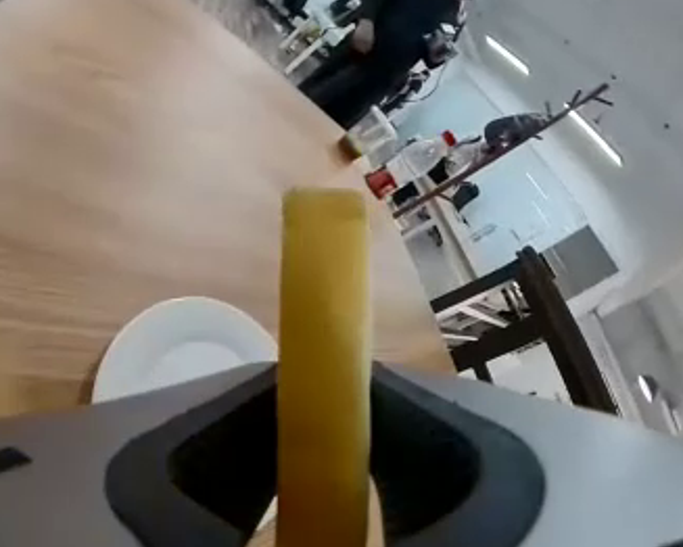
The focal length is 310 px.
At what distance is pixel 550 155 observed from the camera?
14.834ft

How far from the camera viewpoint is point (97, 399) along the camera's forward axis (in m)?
0.139

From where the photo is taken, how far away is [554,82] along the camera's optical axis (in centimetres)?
415.3

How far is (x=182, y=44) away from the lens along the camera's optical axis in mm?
330

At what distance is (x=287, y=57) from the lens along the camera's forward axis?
3421mm

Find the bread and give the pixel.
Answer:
(324, 370)

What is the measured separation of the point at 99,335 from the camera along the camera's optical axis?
0.157 meters

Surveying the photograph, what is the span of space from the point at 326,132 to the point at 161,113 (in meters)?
0.472

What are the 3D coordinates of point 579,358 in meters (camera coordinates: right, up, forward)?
(0.524, -0.206, 0.623)

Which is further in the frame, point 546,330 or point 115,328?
point 546,330

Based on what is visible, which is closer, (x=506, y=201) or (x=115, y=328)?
(x=115, y=328)

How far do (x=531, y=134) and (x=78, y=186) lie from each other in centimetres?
147.3

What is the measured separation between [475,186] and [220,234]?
5.604 m

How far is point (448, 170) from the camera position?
3.726 meters

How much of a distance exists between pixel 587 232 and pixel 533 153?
1585mm

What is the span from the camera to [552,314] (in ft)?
2.183

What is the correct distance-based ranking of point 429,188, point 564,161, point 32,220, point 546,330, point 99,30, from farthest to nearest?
point 564,161, point 429,188, point 546,330, point 99,30, point 32,220

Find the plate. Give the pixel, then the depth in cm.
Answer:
(176, 351), 20.0 cm

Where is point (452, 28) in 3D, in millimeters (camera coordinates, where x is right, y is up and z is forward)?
(634, 1311, 1358)
